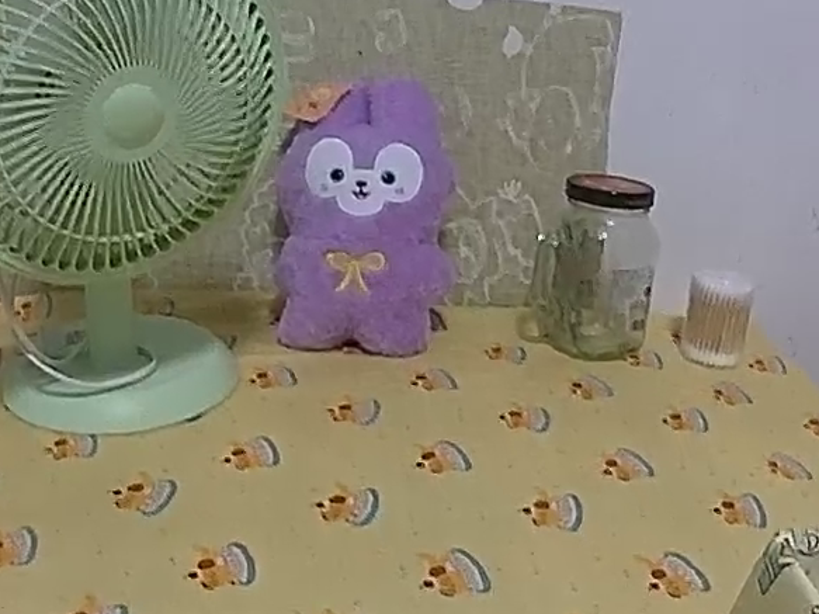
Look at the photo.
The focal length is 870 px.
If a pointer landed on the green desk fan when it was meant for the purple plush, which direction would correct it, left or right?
right
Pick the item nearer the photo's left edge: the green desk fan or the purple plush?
the green desk fan
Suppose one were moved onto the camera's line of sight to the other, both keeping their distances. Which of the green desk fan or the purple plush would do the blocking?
the green desk fan
